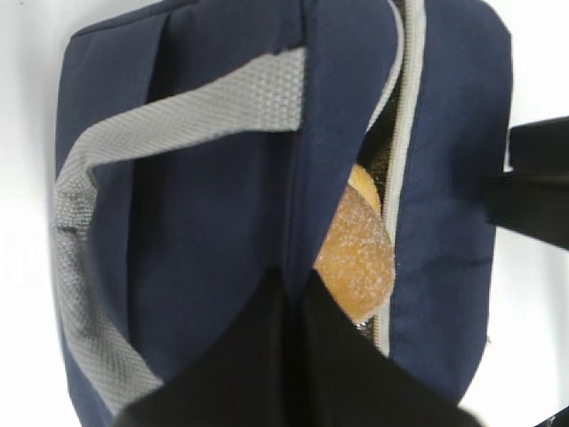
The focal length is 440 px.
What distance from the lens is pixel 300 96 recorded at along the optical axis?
0.345ft

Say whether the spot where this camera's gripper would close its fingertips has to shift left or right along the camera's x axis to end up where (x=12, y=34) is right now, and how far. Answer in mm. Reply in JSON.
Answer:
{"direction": "left", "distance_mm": 157}

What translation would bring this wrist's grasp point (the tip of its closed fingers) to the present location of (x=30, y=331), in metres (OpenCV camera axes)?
(-0.159, 0.050, 0.152)

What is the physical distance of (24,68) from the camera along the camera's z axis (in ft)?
0.836

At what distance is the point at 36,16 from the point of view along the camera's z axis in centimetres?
25.5

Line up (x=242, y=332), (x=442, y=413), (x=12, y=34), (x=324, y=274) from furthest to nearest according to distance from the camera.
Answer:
(x=12, y=34) → (x=324, y=274) → (x=242, y=332) → (x=442, y=413)

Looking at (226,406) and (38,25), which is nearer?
(226,406)

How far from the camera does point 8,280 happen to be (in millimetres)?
264

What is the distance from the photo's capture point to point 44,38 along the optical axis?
257 millimetres

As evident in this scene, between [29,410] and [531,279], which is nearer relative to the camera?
[29,410]

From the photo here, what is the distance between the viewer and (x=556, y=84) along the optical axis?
42.7 cm

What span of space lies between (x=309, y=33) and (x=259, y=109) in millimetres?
22

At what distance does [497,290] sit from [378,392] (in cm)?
43.4

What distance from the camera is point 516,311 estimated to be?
45.7cm

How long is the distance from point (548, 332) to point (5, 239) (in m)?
0.512

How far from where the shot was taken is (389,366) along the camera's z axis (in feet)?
0.245

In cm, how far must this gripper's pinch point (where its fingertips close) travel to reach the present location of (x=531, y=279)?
42.7

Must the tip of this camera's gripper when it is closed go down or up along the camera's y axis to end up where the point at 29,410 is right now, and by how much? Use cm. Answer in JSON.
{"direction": "down", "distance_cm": 10.1}

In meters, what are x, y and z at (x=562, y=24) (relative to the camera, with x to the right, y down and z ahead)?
(0.267, -0.167, 0.422)

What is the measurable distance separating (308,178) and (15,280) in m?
0.236

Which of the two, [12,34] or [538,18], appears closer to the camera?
[12,34]

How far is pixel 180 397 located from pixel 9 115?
252mm

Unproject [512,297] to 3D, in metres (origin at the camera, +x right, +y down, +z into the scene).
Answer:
(0.234, 0.102, 0.453)

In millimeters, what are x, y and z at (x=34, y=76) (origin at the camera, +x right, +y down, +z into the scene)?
(-146, -71, 257)

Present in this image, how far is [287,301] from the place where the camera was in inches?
4.07

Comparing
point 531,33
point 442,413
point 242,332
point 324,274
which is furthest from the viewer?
point 531,33
